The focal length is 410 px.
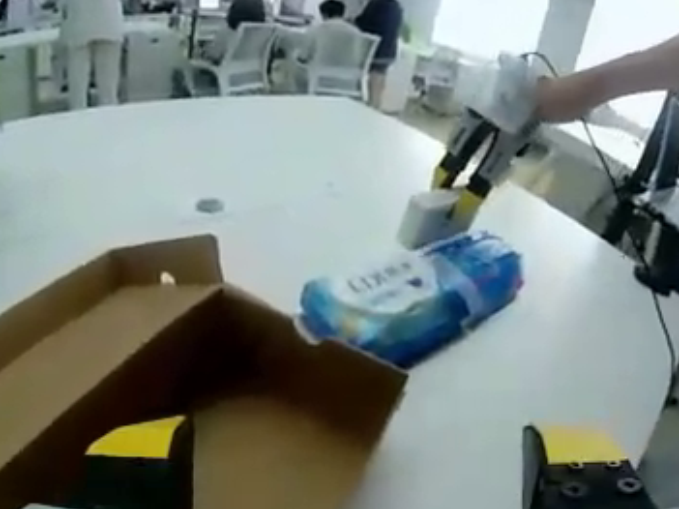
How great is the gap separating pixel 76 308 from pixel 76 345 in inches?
3.19

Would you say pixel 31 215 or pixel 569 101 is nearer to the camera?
pixel 569 101

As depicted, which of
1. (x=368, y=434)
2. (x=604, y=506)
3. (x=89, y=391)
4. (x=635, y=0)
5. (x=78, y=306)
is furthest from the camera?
(x=635, y=0)

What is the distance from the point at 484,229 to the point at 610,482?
63.4cm

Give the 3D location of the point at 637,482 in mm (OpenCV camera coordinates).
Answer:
(68, 53, 65)

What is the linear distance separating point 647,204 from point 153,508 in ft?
3.289

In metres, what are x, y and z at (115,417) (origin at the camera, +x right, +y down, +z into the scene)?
(-0.146, 0.105, 0.222)

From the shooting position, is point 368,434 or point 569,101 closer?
point 368,434

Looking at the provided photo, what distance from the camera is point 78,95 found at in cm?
214.8

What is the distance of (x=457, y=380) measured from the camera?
37.7 cm

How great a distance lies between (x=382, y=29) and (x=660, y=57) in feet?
10.254

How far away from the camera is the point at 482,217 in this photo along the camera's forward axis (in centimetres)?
70.7

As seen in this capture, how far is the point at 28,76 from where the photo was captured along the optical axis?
6.769 ft

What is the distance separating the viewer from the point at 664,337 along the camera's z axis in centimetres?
49.8

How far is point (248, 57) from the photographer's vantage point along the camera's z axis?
2648 mm

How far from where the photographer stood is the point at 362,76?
2.956 m

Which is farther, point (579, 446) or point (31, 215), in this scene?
point (31, 215)

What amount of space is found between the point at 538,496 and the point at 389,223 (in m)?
0.552

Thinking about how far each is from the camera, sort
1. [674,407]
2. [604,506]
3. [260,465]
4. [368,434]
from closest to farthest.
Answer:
[604,506] < [260,465] < [368,434] < [674,407]

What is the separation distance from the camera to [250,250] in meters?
0.491

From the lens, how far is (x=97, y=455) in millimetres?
80

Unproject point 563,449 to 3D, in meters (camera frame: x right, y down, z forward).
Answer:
(0.058, 0.051, 0.087)

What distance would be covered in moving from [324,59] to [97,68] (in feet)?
5.396
